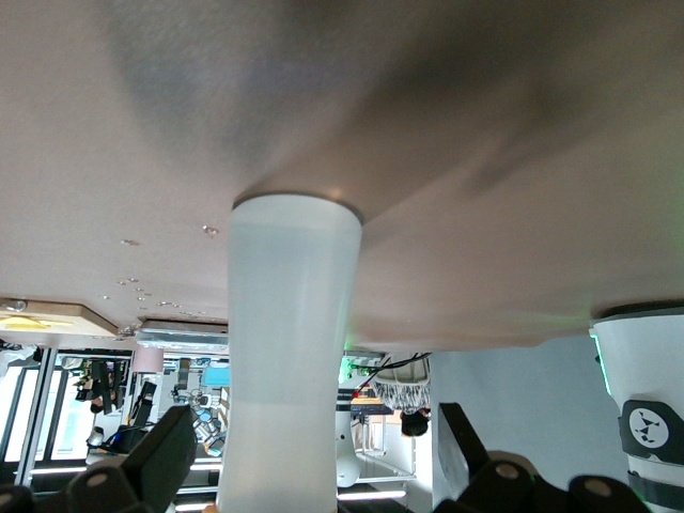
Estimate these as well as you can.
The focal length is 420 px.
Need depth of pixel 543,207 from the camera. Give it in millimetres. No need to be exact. 203
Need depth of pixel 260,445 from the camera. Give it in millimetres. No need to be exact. 178
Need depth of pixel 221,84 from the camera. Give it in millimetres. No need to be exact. 124
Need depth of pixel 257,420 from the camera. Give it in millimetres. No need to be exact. 182
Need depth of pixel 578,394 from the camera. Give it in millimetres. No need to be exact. 1380
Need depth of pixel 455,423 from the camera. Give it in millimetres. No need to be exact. 130
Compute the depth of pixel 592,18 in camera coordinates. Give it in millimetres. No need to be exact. 97
